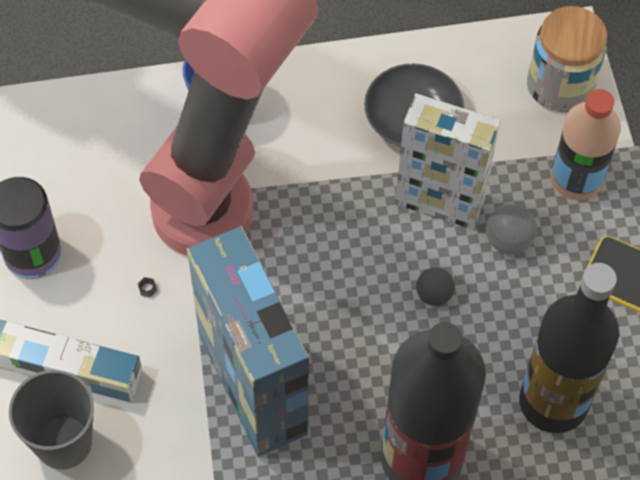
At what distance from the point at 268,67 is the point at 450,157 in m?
0.361

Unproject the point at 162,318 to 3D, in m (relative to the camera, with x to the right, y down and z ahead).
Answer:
(-0.174, 0.087, 1.788)

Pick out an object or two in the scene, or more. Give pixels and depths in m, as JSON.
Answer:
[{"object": "ball", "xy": [435, 286], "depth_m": 1.764}, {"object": "bottle", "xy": [571, 354], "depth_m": 1.560}]

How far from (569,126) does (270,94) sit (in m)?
0.370

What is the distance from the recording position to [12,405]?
5.371 ft

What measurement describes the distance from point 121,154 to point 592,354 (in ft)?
2.057

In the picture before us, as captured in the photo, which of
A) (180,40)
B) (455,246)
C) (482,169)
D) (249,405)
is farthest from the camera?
(455,246)

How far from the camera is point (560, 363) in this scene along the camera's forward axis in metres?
1.577

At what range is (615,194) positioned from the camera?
1.866 meters

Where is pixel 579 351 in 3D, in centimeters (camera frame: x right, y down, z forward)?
(24.9, 10.7, 155.5)

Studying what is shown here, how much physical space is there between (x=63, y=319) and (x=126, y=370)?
11.8 centimetres

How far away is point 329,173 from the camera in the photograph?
187.6 cm

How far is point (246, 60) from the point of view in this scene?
1.400 meters

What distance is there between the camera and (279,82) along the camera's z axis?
1.932m

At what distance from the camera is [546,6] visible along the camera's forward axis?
283.3cm

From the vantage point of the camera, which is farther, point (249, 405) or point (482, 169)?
point (482, 169)

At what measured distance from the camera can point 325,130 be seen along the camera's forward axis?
6.241ft

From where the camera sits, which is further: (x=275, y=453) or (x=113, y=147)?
(x=113, y=147)
